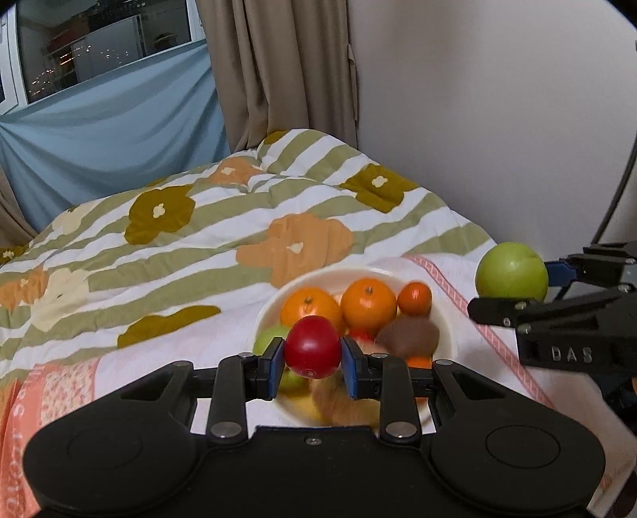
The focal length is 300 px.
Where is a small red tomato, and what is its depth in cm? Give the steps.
Position in the image: (313, 346)
Edges: (312, 315), (312, 378)
Span in pixels = 378 - 315 = 63 px
Actual span ≈ 3.1 cm
Distance from the camera = focal length * actual span / span in pixels = 300 * 3.1 / 63 = 14.8 cm
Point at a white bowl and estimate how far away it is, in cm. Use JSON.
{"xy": [333, 279], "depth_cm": 34.0}
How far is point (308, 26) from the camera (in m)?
0.931
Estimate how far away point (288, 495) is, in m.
0.043
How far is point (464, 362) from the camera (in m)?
0.276
